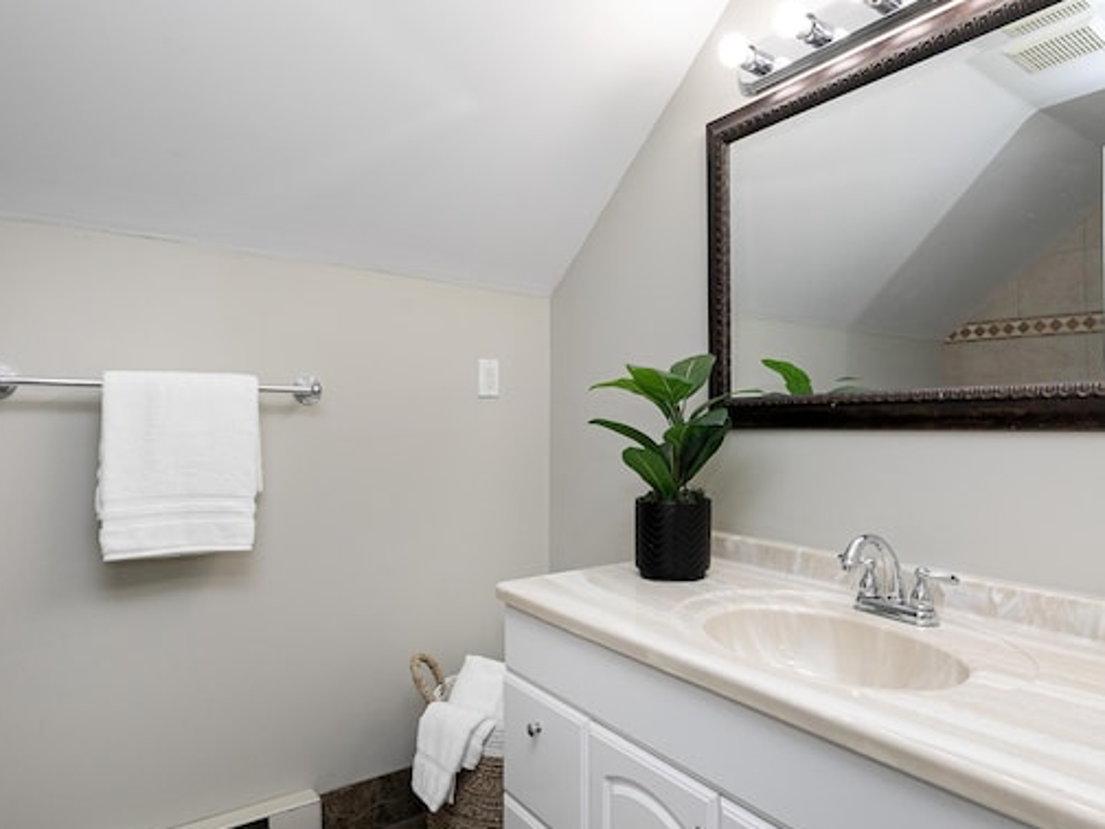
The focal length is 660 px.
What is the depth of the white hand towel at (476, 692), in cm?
168.8
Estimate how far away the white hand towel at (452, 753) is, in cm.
152.1
